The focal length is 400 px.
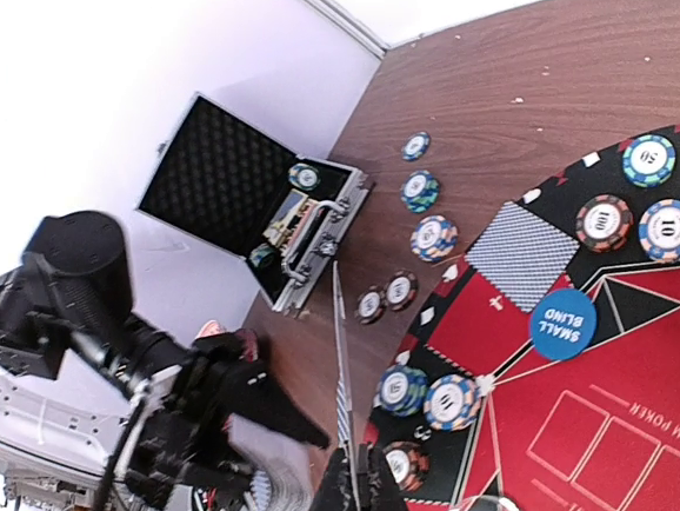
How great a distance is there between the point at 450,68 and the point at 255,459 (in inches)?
19.40

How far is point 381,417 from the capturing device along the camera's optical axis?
0.32m

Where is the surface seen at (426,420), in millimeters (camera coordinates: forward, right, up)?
(285, 66, -127)

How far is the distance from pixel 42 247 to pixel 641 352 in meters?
0.35

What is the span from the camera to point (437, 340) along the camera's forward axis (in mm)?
314

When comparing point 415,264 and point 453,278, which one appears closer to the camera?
point 453,278

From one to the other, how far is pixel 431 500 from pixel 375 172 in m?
0.39

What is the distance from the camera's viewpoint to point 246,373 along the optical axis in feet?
0.78

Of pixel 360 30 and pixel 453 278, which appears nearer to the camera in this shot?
pixel 453 278

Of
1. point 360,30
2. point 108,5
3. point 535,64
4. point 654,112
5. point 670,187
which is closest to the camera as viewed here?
point 670,187

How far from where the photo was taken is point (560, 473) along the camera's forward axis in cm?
18.7

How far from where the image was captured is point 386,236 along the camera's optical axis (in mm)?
434

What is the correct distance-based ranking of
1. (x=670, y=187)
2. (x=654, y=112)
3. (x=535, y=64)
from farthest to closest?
(x=535, y=64), (x=654, y=112), (x=670, y=187)

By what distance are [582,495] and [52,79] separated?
775 mm

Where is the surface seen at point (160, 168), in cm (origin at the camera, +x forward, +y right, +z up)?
(55.8, -27.4, 13.0)

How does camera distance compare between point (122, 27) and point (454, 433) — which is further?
point (122, 27)

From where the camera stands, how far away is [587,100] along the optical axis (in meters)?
0.28

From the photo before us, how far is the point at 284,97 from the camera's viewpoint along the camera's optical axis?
662mm

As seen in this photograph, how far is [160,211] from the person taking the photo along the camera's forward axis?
581 millimetres

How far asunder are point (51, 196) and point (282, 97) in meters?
0.43

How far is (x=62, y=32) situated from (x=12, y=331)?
52.0 centimetres

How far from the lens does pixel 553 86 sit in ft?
1.05

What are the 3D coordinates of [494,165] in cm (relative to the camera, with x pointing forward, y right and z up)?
(34.4, 14.3, 8.3)
